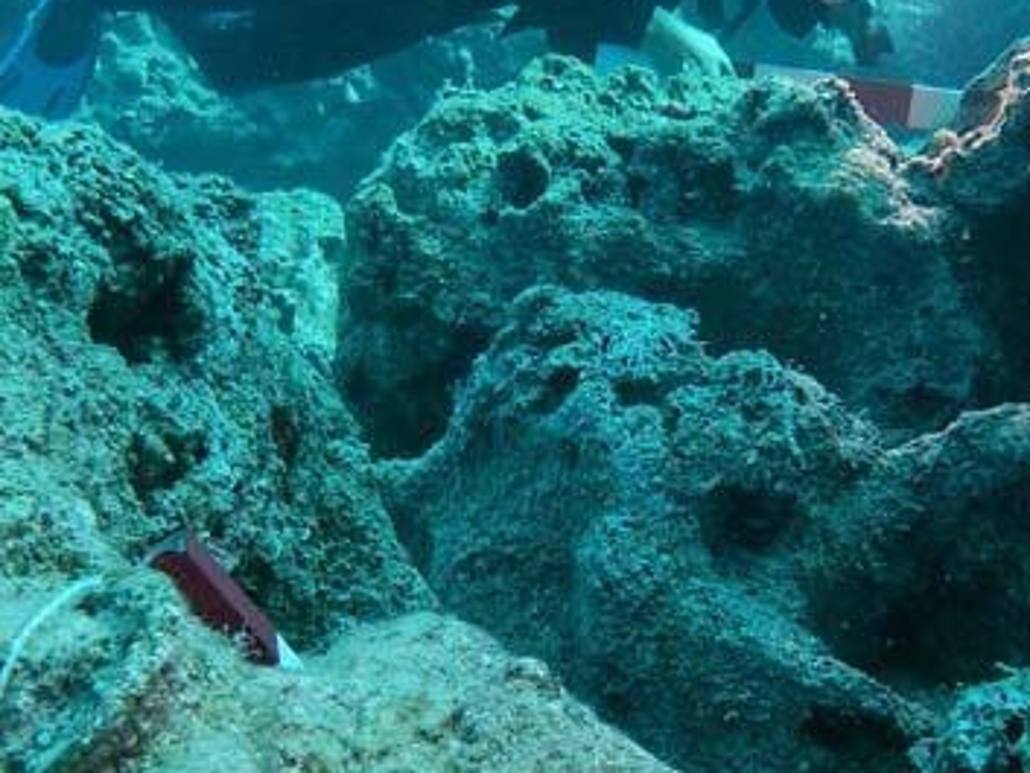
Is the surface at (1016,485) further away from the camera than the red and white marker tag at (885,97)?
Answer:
No
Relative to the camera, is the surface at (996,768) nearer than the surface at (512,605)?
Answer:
Yes
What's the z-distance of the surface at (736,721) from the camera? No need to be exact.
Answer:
Approximately 26in
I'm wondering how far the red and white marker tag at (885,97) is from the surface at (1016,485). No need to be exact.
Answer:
Approximately 25in
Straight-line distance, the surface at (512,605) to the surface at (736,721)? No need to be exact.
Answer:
Approximately 7in
